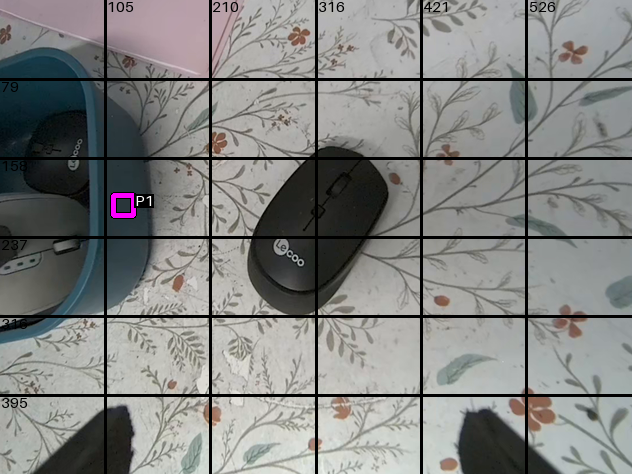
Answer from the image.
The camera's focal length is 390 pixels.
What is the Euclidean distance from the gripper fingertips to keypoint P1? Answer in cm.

18 centimetres.

